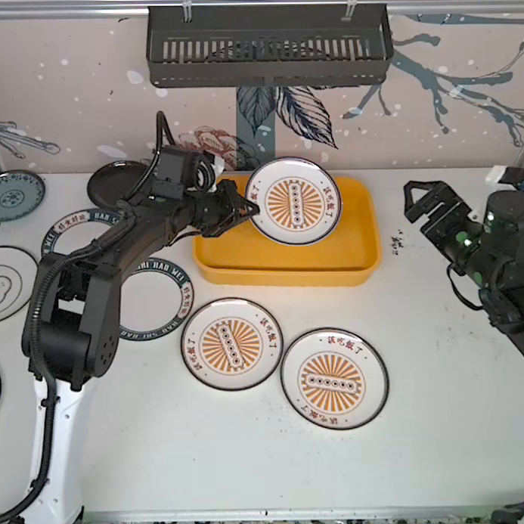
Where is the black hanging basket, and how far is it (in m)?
(211, 51), 1.071 m
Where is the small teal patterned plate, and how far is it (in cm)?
(12, 193), 120.3 cm
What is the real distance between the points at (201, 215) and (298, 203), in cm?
21.3
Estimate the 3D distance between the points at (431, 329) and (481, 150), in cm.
46.6
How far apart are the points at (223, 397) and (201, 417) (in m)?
0.048
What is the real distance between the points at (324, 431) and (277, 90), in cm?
65.3
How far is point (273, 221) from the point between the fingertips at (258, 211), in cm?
3.4
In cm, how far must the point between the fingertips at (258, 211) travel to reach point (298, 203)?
7.8
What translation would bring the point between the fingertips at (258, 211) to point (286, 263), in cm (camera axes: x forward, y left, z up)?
-0.9, -5.0, -9.4
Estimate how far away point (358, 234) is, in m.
1.109
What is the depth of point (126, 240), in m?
0.688
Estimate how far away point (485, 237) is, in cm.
62.3
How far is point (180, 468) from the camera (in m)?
0.844
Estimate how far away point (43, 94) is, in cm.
110.6
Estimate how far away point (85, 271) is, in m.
0.625
